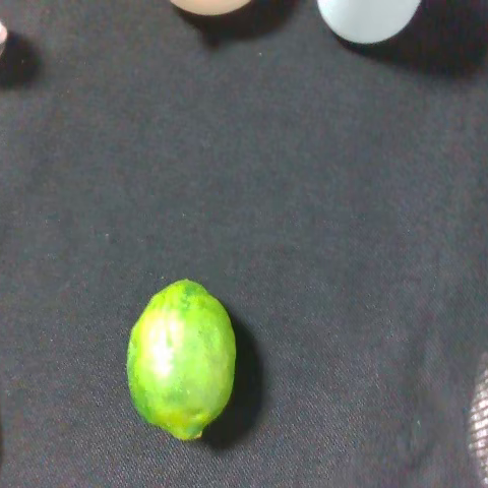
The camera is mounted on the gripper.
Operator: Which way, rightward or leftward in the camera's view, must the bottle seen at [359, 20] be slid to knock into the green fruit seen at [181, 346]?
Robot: leftward
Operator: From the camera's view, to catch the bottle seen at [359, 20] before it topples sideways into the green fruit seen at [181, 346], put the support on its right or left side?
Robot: left
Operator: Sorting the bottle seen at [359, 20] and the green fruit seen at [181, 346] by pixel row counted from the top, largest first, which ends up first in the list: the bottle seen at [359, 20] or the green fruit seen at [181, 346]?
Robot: the green fruit
